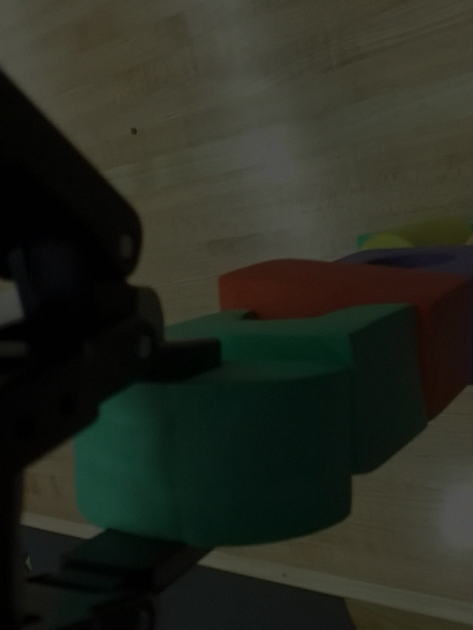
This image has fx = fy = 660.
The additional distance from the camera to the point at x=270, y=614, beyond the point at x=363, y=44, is 151 centimeters.
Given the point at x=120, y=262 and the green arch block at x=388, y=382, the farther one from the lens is the green arch block at x=388, y=382.
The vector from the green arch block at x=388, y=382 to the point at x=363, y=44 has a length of 35 centimeters.
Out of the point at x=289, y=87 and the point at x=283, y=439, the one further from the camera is the point at x=289, y=87.
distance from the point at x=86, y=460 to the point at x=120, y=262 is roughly 6 centimeters
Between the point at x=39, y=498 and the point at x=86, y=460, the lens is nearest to the point at x=86, y=460.
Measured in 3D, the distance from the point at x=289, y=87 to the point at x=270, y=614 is 182 centimeters.
